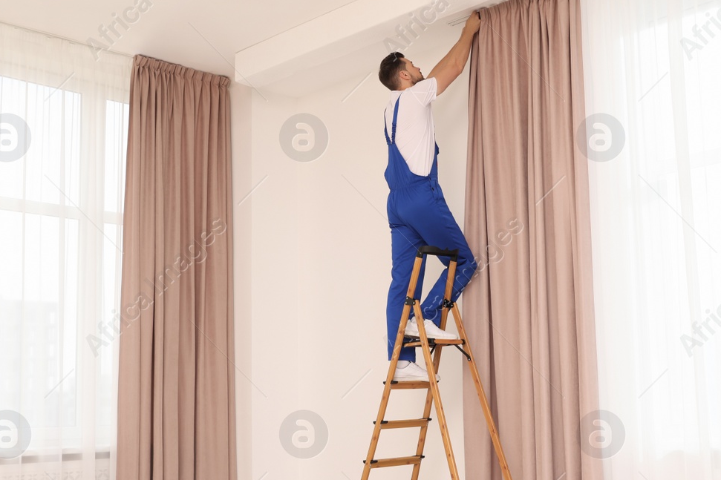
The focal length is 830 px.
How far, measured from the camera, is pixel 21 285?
168 inches

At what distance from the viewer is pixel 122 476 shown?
14.2 ft

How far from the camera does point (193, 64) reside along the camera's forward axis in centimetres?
498

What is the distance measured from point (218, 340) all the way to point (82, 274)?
0.81m

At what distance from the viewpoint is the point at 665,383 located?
312 centimetres

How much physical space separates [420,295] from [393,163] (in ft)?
1.97

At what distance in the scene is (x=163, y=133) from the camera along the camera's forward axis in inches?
190

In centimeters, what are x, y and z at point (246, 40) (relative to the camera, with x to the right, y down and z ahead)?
(-61, -109, 472)

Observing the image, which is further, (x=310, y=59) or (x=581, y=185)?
(x=310, y=59)

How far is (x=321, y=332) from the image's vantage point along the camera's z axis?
4848 millimetres

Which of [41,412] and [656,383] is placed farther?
[41,412]

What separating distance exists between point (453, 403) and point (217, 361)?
57.8 inches

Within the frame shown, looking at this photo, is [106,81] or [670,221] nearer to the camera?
[670,221]

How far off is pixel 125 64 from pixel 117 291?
49.8 inches

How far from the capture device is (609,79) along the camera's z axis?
11.3 ft

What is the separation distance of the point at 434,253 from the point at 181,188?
6.16 ft

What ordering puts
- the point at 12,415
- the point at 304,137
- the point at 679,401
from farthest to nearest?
the point at 304,137 → the point at 12,415 → the point at 679,401

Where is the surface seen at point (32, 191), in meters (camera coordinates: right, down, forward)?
(-1.63, -0.24, 4.39)

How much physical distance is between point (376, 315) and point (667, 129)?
6.14 ft

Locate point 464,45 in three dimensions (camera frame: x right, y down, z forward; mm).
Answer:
(488, -904, 3898)

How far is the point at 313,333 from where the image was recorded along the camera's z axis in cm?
492

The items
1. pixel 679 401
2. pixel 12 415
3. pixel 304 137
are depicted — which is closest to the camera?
pixel 679 401

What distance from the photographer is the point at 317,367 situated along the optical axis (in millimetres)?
4844
